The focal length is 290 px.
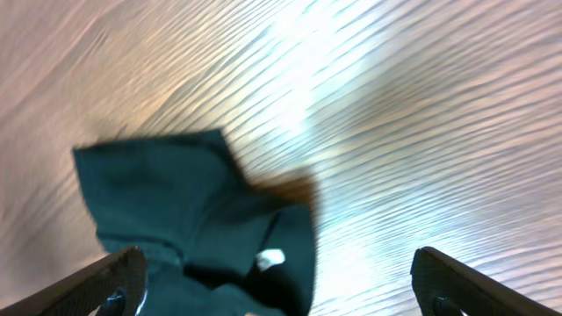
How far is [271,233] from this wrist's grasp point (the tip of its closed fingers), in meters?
0.18

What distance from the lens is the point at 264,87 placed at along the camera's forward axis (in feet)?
0.89

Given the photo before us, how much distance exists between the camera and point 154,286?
0.31m

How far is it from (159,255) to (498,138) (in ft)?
1.09

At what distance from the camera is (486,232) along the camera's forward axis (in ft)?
0.85

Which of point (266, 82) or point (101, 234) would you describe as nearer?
point (266, 82)

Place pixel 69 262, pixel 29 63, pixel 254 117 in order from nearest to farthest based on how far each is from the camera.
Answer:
pixel 254 117 < pixel 29 63 < pixel 69 262

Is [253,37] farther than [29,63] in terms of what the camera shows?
No

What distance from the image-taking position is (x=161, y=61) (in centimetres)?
28.8

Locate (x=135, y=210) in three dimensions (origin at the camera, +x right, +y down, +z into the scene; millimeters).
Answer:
(-142, 53, 283)

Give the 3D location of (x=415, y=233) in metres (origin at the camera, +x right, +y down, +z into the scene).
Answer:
(0.134, 0.075, 0.276)

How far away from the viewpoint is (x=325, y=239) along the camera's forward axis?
30.1cm

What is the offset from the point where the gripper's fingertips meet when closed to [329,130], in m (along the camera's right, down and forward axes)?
(0.048, -0.060, 0.173)

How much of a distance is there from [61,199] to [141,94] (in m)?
0.21

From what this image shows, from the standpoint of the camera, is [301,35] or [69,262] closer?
[301,35]

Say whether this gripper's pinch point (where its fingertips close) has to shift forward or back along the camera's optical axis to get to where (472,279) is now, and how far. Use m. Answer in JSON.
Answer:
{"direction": "back", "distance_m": 0.026}

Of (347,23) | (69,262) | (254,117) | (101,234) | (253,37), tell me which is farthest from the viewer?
(69,262)

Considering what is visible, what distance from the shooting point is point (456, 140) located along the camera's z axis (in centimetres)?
24.4

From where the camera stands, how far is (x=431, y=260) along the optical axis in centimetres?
8.4

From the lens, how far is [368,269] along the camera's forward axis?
0.983 ft

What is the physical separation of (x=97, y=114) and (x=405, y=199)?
34.4 cm

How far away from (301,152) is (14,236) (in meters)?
0.46

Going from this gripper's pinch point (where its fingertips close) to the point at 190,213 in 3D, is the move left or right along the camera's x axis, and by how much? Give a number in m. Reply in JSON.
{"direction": "left", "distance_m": 0.084}

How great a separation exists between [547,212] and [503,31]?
0.521 feet

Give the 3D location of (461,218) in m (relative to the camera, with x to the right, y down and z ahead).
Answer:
(0.169, 0.057, 0.262)

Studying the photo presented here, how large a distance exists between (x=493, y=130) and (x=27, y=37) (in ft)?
1.58

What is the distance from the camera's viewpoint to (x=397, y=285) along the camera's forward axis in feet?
0.97
